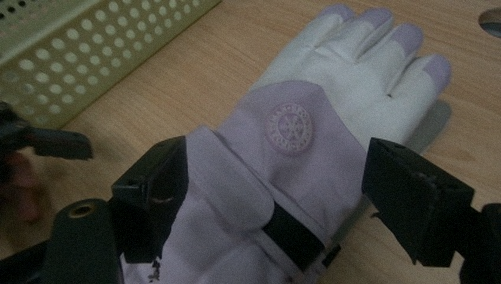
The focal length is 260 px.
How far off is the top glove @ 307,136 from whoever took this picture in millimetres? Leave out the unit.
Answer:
125
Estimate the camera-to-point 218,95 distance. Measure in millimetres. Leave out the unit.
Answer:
259
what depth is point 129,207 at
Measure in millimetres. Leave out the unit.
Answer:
65
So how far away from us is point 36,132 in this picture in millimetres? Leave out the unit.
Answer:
183
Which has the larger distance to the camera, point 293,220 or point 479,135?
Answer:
point 479,135
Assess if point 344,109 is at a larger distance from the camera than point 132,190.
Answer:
yep
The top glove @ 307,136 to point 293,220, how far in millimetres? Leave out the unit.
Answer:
41
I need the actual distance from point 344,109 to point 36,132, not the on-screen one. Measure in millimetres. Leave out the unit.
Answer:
209
